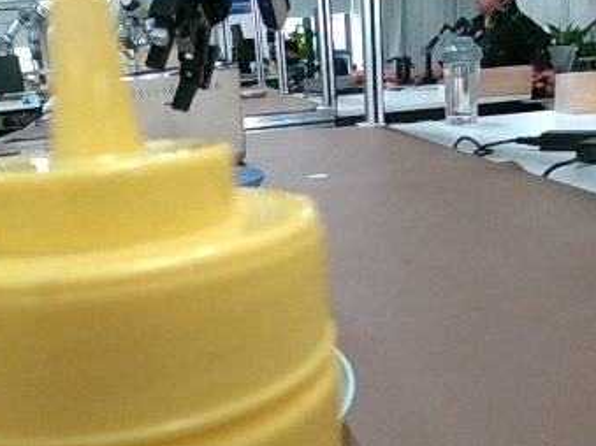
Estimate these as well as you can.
Of the spot at <51, 172> and the spot at <465, 357>, nearest the camera position is the spot at <51, 172>.
The spot at <572, 72> sits 1.729 meters from the camera.
A straight line from the spot at <32, 208> to the spot at <582, 392> would be 0.352 meters long.
